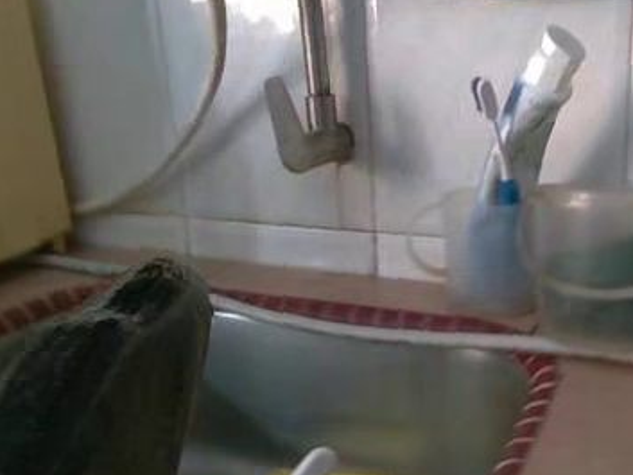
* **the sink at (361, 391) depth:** 51.1 cm.
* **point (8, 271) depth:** 67.4 cm.
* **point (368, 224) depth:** 58.2 cm.
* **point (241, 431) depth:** 58.1 cm.
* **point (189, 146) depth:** 64.9 cm.
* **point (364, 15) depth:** 53.7 cm.
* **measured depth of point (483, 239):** 46.5 cm.
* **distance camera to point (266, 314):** 53.8 cm.
